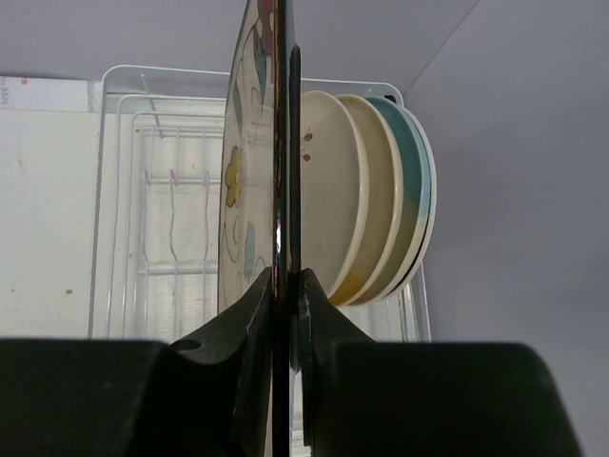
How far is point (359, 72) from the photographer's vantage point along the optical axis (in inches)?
19.15

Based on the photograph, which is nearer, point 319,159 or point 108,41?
point 319,159

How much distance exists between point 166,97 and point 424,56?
335mm

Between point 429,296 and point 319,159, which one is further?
point 429,296

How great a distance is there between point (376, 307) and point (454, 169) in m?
0.193

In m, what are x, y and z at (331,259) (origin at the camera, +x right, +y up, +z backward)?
(0.022, -0.021, -0.309)

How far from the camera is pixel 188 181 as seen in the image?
461 mm

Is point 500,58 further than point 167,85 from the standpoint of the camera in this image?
No

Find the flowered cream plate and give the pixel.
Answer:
(243, 171)

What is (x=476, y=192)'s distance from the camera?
15.56 inches

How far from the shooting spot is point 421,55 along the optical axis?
45.8cm

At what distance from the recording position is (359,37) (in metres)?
0.424

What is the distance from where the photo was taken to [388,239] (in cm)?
29.1

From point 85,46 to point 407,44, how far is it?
0.371 meters

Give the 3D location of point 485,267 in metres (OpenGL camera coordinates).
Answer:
(0.189, -0.034, -0.386)

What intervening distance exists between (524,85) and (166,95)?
1.362 ft

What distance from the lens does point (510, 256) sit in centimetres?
35.3

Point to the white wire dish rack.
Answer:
[119,190]

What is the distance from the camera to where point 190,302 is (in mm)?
435
